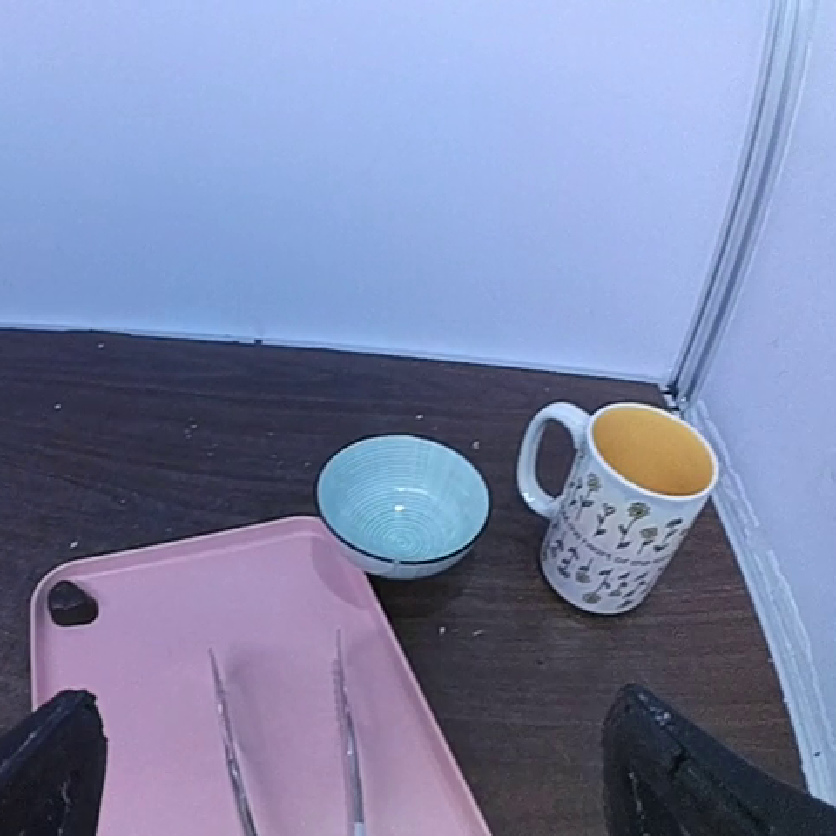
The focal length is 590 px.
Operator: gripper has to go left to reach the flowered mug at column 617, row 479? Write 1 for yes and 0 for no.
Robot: 0
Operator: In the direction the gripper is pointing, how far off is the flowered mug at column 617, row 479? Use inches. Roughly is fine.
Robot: 8in.
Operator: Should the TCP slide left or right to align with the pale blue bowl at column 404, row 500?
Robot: Right.
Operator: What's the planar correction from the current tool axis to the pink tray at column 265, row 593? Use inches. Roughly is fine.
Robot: 2in left, 7in down.
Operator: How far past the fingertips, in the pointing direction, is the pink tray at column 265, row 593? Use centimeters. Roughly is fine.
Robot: 23cm.
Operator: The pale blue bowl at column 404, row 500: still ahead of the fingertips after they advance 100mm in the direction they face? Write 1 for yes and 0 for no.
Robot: 1
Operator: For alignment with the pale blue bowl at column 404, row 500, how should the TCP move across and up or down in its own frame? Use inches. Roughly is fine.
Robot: 2in right, 5in down.
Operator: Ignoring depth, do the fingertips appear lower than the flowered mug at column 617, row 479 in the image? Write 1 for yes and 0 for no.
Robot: 1.
